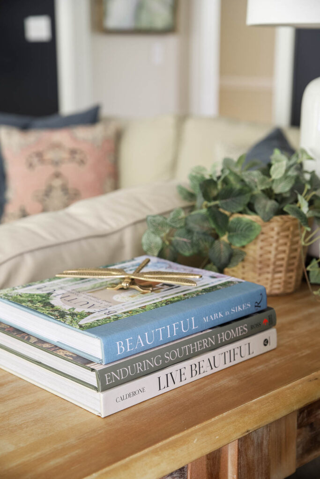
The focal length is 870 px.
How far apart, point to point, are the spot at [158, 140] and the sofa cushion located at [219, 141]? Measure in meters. 0.60 metres
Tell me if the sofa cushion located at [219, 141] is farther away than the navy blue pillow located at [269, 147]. Yes
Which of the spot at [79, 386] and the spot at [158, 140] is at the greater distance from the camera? The spot at [158, 140]
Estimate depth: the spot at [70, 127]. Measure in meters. 4.79 metres
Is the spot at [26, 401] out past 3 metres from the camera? No
